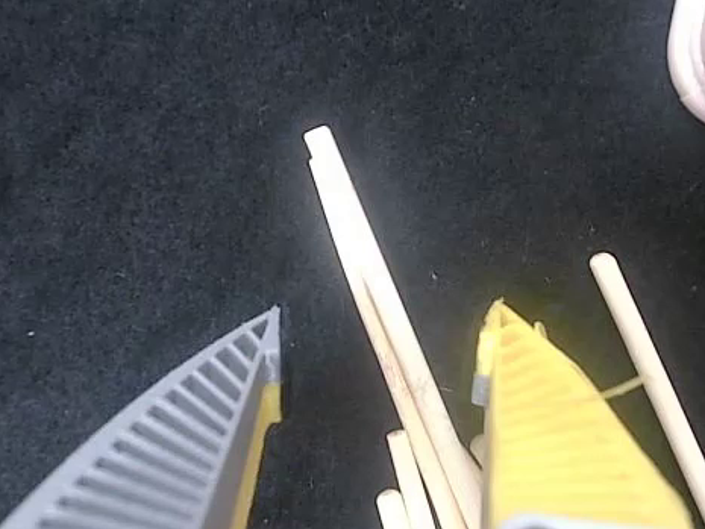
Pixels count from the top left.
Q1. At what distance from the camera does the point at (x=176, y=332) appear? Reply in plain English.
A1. As far as I can tell, the point at (x=176, y=332) is 16.0 cm from the camera.

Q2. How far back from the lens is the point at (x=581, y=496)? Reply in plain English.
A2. The camera is separated from the point at (x=581, y=496) by 8.1 cm.

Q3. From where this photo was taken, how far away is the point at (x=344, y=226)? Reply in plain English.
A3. The distance from the camera to the point at (x=344, y=226) is 15.8 cm.

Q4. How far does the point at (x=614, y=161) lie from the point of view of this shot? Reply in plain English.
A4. From the viewpoint of this photo, the point at (x=614, y=161) is 16.1 cm away.

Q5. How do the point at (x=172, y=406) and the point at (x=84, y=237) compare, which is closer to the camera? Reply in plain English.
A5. Of the point at (x=172, y=406) and the point at (x=84, y=237), nearest the camera position is the point at (x=172, y=406).

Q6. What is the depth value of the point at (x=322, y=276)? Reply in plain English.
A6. The estimated depth of the point at (x=322, y=276) from the camera is 16.0 cm.

